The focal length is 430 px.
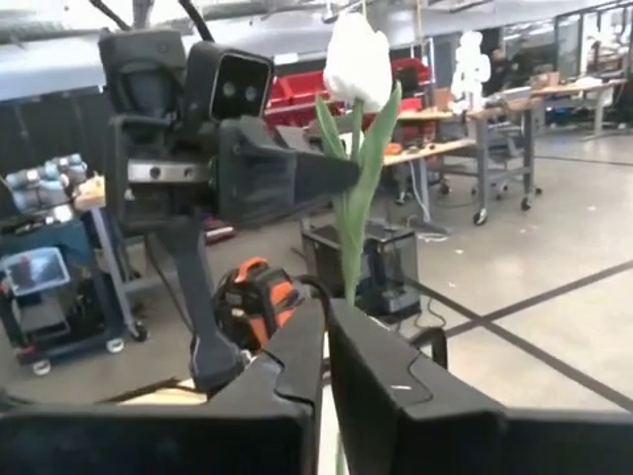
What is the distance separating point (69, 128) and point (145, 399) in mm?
4022

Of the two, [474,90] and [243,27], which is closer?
[474,90]

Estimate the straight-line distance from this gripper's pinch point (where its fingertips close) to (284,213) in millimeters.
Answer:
135

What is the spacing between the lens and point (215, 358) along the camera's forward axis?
69.2cm

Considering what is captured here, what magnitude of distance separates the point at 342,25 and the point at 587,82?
6335 millimetres

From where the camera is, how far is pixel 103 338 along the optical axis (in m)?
2.58

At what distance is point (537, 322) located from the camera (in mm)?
2385

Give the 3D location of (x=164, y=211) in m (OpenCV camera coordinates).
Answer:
(-0.086, -0.014, 0.234)

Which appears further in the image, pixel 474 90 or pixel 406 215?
pixel 406 215

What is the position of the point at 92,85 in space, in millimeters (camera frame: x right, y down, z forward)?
(-2249, -1531, 4116)

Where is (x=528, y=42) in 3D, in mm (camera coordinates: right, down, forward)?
(2522, -2333, 5311)

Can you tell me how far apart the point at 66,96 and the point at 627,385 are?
470.1 cm

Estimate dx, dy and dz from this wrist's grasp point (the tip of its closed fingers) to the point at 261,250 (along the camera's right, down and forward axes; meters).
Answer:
(-0.511, 0.096, 3.775)

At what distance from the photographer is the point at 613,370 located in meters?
1.98

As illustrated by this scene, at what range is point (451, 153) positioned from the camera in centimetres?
368.2

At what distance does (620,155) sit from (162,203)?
630.4 centimetres

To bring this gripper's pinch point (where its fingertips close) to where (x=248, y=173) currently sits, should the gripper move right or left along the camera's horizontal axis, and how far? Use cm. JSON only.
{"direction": "left", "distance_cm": 4.1}

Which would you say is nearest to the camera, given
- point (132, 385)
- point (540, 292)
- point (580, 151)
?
point (132, 385)

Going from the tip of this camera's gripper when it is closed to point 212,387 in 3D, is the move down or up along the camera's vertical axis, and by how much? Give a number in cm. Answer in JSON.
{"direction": "down", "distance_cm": 23.3}

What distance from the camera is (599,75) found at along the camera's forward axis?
5.56 meters

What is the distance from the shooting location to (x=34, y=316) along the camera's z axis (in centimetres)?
241.0

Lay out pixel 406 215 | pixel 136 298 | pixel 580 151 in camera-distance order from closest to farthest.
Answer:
pixel 136 298 → pixel 406 215 → pixel 580 151

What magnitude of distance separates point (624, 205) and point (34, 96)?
5417mm

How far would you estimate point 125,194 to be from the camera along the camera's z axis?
0.21 metres

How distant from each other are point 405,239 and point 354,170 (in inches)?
91.74

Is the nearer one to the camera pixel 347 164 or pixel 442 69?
pixel 347 164

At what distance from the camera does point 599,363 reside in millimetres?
2032
